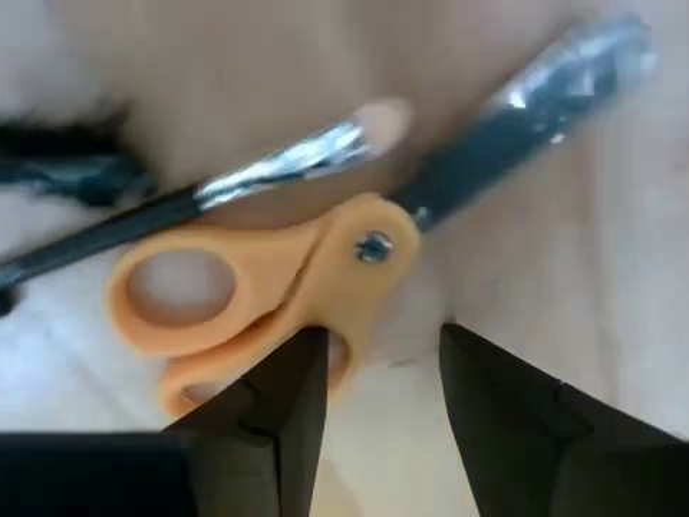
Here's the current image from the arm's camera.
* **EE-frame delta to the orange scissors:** 1.5 cm left, then 2.2 cm up, then 1.1 cm back
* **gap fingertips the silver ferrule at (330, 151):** 4.8 cm
